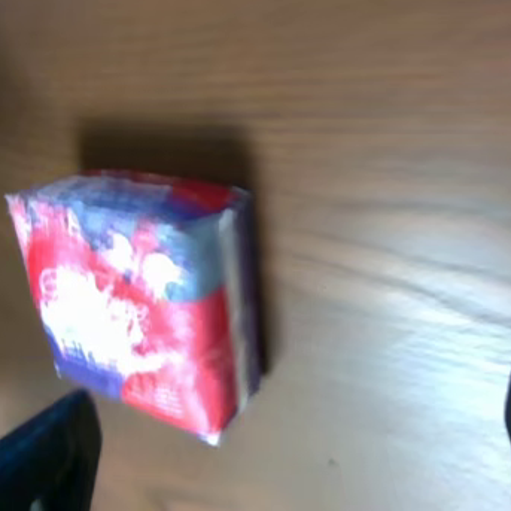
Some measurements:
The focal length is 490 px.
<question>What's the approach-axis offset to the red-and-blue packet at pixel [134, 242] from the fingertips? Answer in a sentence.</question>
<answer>Along the gripper's pointing direction, the red-and-blue packet at pixel [134, 242] lies ahead of the fingertips by 4.8 inches.</answer>
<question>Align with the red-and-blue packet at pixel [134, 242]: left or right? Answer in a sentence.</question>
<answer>With respect to the fingers, the red-and-blue packet at pixel [134, 242] is located on the left.</answer>
